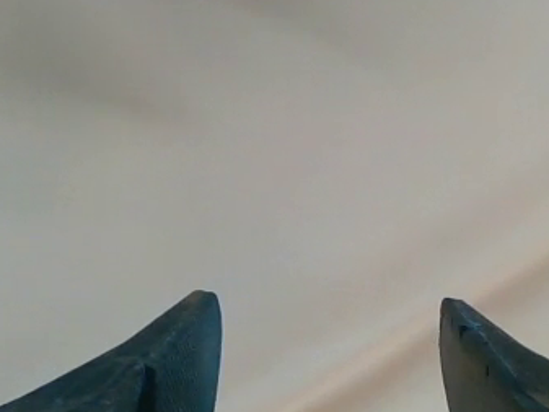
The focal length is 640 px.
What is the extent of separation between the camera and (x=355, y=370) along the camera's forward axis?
0.24 m

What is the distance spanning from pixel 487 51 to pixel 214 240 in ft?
0.38

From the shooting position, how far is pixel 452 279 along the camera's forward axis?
0.25 m

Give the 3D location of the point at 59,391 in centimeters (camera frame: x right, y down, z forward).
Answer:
(-3.0, 2.6, 9.1)

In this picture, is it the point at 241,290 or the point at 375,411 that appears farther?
the point at 375,411

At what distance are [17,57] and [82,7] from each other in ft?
0.07

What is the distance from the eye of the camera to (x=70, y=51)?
7.04 inches

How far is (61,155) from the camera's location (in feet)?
0.61

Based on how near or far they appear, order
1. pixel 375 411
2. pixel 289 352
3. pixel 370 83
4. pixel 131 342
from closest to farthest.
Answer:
pixel 131 342 < pixel 370 83 < pixel 289 352 < pixel 375 411

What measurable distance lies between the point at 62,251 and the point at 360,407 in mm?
131

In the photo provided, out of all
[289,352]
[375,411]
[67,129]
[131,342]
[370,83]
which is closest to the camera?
[131,342]

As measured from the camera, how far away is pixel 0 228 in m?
0.19

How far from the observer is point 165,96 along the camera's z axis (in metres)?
0.19

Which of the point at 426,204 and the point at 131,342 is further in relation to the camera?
the point at 426,204

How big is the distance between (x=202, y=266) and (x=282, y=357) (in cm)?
4.9

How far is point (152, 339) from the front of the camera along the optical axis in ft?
0.37

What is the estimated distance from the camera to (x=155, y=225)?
0.20 m

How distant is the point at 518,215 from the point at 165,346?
0.18m

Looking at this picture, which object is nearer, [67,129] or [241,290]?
[67,129]

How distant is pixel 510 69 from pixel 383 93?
0.05m

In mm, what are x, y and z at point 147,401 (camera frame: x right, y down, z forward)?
(-18, 29, 93)

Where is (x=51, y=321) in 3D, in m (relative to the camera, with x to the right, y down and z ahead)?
(-0.068, 0.036, 0.200)

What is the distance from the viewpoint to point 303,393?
0.24 metres
